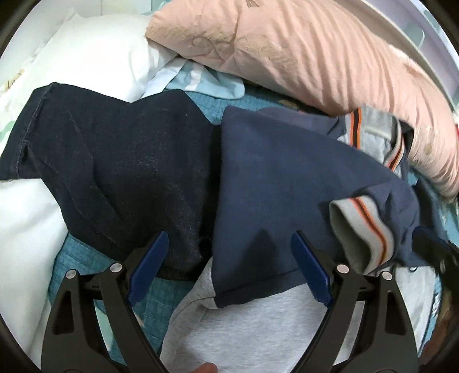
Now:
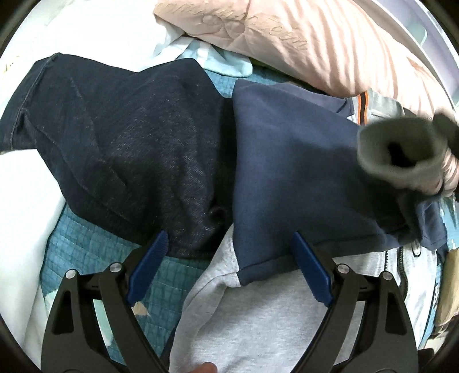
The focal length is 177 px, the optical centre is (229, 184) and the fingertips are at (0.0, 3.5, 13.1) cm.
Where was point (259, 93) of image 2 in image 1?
[247, 121]
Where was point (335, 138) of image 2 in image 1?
[323, 164]
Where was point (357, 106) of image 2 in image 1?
[350, 124]
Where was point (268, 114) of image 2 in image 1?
[254, 142]
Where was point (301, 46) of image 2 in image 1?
[292, 66]
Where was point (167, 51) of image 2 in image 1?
[161, 74]
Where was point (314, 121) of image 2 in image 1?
[302, 148]
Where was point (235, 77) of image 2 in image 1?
[227, 100]
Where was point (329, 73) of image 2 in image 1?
[321, 91]
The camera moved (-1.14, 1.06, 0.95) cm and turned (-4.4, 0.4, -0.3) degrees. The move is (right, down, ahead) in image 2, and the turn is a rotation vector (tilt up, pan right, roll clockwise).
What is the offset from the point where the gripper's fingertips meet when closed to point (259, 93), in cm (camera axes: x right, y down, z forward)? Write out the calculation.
In image 1: (247, 121)
Lens distortion: too large to triangulate
Depth ≈ 15.6 cm
Right of the camera ≈ 3.0 cm
Down from the camera ≈ -9.0 cm
Offset = (right, down, depth) − fingertips = (3.0, -9.0, 15.6) − (0.0, 3.5, 13.1) = (3.0, -12.5, 2.5) cm
If I closed now, would that point be between the fingertips? no
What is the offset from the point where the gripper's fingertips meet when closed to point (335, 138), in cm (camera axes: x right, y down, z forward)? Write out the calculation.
In image 1: (323, 164)
Lens distortion: too large to triangulate
Depth ≈ 15.1 cm
Right of the camera ≈ 10.7 cm
Down from the camera ≈ -4.7 cm
Offset = (right, down, depth) − fingertips = (10.7, -4.7, 15.1) − (0.0, 3.5, 13.1) = (10.7, -8.2, 2.0) cm
If I closed now, would that point be between the fingertips? no
